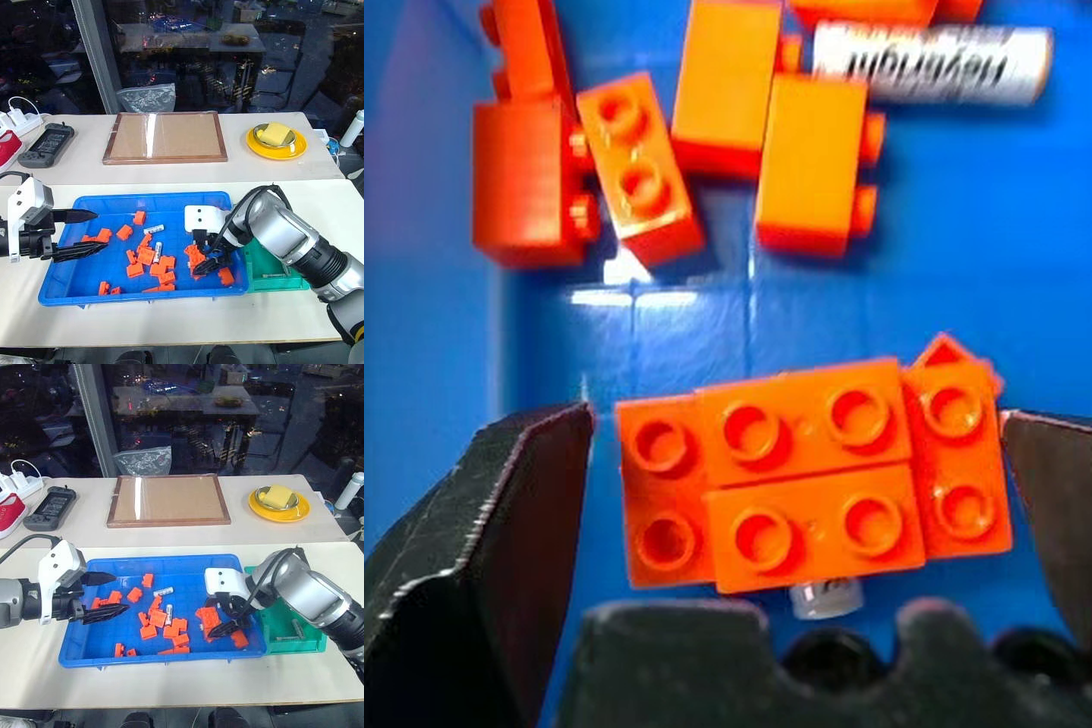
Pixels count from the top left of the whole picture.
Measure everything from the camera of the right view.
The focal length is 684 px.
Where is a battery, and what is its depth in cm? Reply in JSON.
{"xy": [827, 598], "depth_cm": 12.4}
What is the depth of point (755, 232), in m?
0.145
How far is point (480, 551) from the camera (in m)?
0.062
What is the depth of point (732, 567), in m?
0.107
